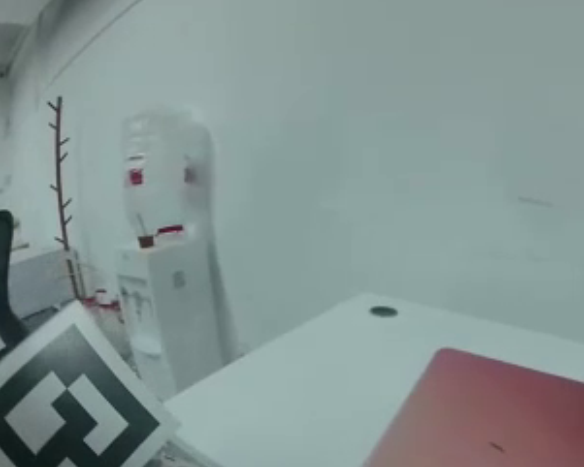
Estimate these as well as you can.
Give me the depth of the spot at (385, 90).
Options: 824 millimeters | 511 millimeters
824 millimeters
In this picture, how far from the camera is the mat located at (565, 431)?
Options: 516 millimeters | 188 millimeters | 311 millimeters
188 millimeters
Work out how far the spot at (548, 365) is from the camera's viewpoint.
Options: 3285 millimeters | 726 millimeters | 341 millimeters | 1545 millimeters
341 millimeters
